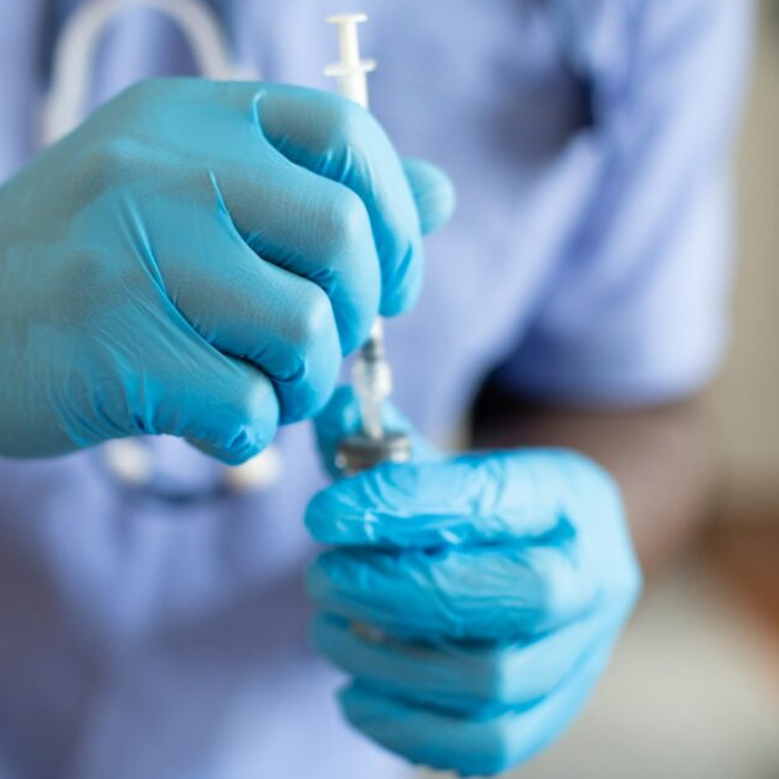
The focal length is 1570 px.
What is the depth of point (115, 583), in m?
0.53
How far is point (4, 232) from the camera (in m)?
0.40
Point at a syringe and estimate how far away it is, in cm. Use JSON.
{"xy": [373, 351], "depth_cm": 42.0}
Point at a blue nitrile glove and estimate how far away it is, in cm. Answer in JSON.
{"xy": [143, 278], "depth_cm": 37.4}
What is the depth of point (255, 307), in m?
0.37
